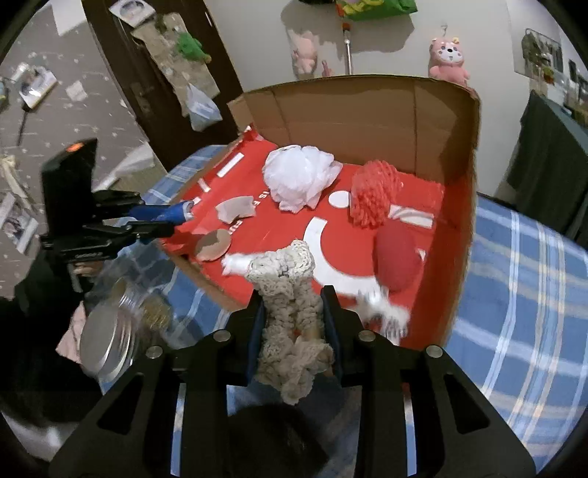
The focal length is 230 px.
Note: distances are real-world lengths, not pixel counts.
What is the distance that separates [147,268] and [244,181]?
0.219 metres

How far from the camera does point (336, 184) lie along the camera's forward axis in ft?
1.008

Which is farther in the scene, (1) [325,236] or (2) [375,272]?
(1) [325,236]

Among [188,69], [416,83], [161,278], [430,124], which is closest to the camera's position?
[416,83]

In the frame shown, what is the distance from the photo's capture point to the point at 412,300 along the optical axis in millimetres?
177

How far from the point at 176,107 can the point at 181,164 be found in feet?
2.934

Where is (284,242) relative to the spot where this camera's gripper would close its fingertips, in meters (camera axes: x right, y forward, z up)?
(-0.009, 0.135, 0.027)

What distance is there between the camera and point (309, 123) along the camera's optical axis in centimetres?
31.5

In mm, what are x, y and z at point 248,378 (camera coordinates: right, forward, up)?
(-15, 65, -49)

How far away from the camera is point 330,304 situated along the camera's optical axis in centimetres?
9.9

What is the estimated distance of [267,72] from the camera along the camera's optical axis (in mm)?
1235

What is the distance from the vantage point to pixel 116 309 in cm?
10.9

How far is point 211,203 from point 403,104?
302mm

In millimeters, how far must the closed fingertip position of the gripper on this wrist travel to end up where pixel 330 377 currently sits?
88

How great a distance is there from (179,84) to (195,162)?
0.981 m

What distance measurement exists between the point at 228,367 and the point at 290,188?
0.221 metres

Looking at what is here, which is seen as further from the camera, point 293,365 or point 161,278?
point 161,278

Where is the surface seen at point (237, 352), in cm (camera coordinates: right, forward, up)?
(-1.9, 7.2, -4.2)

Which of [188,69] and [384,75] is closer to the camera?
[384,75]

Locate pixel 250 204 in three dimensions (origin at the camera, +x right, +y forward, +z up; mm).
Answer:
(-61, 326, 44)

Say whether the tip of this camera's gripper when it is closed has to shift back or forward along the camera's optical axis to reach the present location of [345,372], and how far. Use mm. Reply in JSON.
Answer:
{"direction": "back", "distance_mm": 64}

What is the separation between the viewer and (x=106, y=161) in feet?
2.857

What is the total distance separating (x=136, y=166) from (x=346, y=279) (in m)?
1.307

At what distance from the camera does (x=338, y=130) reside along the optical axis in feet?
0.968

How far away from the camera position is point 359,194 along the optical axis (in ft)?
0.731

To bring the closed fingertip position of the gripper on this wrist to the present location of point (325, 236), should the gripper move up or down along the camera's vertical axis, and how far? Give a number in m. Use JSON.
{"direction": "up", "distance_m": 0.035}

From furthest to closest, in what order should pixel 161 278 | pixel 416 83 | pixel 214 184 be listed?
pixel 214 184
pixel 161 278
pixel 416 83
